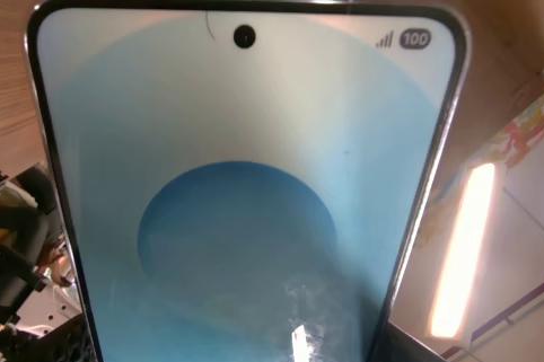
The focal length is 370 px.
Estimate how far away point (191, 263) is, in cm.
8.0
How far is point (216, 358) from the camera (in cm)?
9.2
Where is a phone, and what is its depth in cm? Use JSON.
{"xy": [245, 116], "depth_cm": 6.7}
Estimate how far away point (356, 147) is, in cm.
6.9
